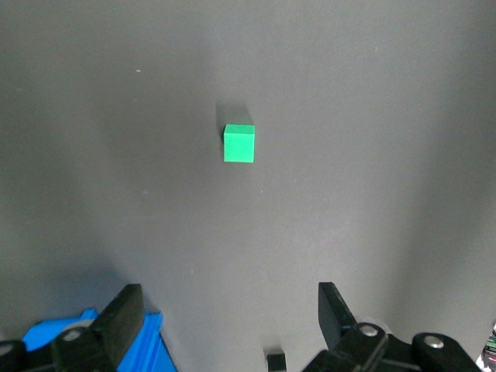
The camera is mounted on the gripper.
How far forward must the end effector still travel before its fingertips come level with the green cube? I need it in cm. 18.5 cm
